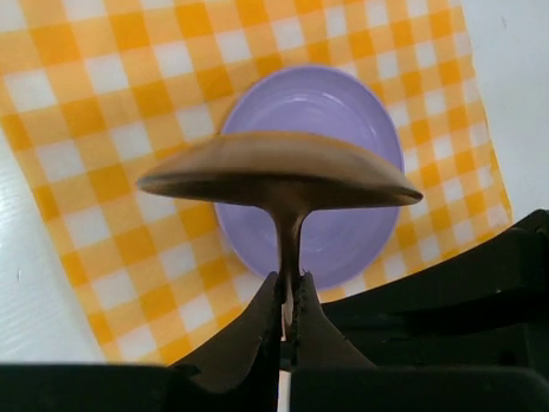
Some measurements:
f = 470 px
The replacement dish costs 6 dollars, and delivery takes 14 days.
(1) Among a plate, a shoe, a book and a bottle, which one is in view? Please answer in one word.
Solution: Plate
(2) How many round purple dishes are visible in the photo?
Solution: There is one round purple dish.
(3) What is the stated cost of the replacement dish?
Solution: 6 dollars
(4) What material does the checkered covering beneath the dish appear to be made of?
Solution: Woven fabric
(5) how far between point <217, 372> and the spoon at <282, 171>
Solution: 5.5 cm
